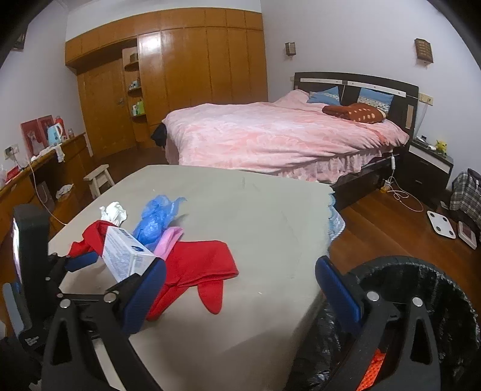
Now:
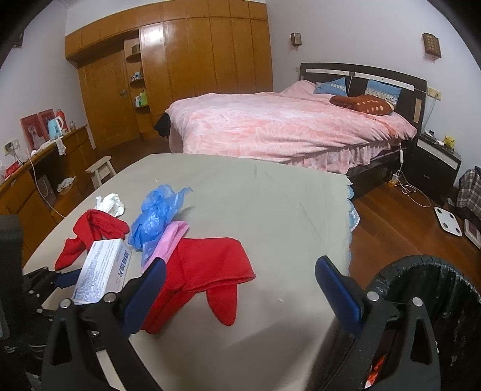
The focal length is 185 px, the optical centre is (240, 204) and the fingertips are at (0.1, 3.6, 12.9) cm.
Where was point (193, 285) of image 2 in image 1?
[186, 280]
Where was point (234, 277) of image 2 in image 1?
[220, 273]
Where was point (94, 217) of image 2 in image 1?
[102, 227]
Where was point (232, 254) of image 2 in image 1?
[219, 254]
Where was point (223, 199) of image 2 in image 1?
[213, 207]
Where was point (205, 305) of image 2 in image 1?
[196, 297]
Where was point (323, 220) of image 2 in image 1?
[302, 226]
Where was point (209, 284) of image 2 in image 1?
[199, 279]
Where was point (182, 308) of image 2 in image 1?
[177, 299]
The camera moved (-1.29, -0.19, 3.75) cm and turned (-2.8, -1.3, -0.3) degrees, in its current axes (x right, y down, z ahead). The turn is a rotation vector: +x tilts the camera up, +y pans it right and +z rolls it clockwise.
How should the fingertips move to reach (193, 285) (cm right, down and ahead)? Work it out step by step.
In image 1: (186, 280)
Lens distortion: small
With the camera's turn undone = (186, 280) rotated by (2.8, 1.3, 0.3) degrees = (191, 269)
Disparity in y = 269 - 285 = -16 px
Pixels from centre = 269 - 204 = 65 px
Depth = (focal length * move down - pixels from centre * move ahead) / disparity = (185 * (-0.19) - 65 * 3.75) / (-16) = (-35.15 - 243.75) / (-16) = -278.9 / (-16) = 17.4 cm
Right of the camera: about -4.9 cm
Down from the camera: about 8.3 cm
From the fingertips = (right, down, depth) - fingertips = (-4.9, 8.3, 17.4) - (0.1, 3.6, 12.9) = (-5.0, 4.7, 4.5) cm
Between the fingers? no
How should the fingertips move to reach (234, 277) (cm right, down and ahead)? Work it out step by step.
In image 1: (220, 273)
Lens distortion: small
With the camera's turn undone = (220, 273) rotated by (2.8, 1.3, 0.3) degrees = (224, 263)
Disparity in y = 263 - 277 = -14 px
Pixels from centre = 263 - 204 = 59 px
Depth = (focal length * move down - pixels from centre * move ahead) / disparity = (185 * (-0.19) - 59 * 3.75) / (-14) = (-35.15 - 221.25) / (-14) = -256.4 / (-14) = 18.3 cm
Right of the camera: about -0.7 cm
Down from the camera: about 7.6 cm
From the fingertips = (right, down, depth) - fingertips = (-0.7, 7.6, 18.3) - (0.1, 3.6, 12.9) = (-0.8, 4.0, 5.4) cm
Between the fingers? no
